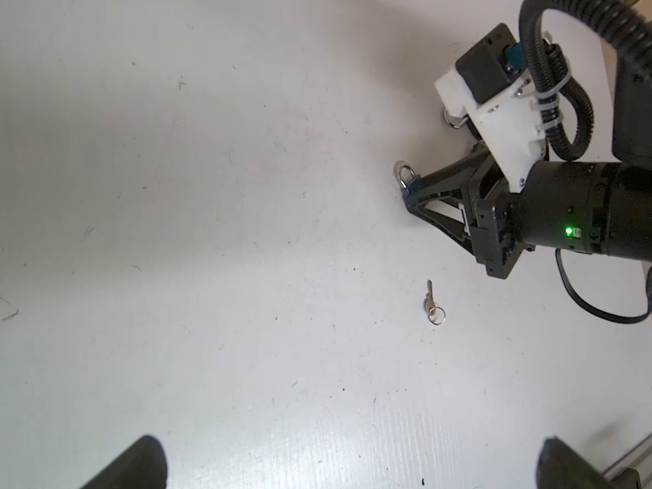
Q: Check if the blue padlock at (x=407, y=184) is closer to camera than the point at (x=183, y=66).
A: No
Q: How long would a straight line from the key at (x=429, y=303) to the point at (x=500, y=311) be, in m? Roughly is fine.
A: It's about 0.10 m.
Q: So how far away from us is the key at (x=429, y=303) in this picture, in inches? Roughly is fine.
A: 13 in.
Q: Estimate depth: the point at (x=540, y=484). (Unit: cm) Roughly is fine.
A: 9 cm, roughly.
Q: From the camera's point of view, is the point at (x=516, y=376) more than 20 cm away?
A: Yes
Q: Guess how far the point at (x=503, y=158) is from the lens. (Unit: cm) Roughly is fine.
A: Maybe 24 cm.
